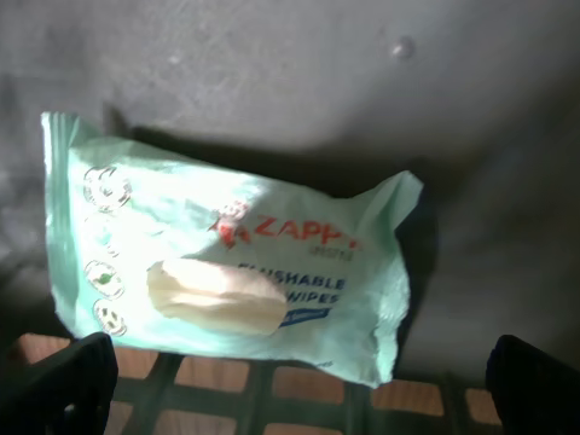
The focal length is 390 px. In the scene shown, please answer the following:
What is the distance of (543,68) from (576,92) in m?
0.013

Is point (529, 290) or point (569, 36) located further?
point (529, 290)

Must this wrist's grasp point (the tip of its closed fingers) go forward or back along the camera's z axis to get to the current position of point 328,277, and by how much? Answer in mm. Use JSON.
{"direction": "forward", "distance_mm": 24}

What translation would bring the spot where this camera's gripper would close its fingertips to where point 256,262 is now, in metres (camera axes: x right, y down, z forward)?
(-0.011, -0.020, 0.023)

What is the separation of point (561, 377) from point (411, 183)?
67 mm

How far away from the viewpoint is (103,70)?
0.128 meters

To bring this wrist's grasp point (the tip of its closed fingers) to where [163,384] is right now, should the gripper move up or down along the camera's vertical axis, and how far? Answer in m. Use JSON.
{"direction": "down", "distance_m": 0.026}

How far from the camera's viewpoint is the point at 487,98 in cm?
11.8

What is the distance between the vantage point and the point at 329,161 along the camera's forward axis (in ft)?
0.432

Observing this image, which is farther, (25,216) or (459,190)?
(25,216)

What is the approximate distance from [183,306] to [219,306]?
0.039ft

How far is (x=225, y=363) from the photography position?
14.8 cm

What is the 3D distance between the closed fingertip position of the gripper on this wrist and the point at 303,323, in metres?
0.029

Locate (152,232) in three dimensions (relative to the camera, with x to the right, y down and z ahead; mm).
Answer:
(-41, 5, 118)

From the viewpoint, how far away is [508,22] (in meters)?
0.109

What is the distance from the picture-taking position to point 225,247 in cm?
11.8

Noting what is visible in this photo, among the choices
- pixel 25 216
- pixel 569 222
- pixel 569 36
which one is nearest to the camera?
pixel 569 36

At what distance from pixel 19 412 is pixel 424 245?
0.121 meters

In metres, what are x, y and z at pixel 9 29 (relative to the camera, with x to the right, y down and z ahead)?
(-0.090, -0.060, 0.126)

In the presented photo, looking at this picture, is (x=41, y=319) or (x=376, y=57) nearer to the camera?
(x=376, y=57)

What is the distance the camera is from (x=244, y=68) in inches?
4.83

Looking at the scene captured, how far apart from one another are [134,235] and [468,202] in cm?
10.9

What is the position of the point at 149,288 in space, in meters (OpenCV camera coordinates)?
(-0.045, 0.023, 0.126)

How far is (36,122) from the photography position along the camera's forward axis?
0.455 feet

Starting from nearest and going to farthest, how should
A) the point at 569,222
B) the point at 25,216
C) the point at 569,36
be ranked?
the point at 569,36, the point at 569,222, the point at 25,216

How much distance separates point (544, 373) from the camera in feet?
0.237

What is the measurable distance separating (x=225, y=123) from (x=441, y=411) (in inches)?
4.92
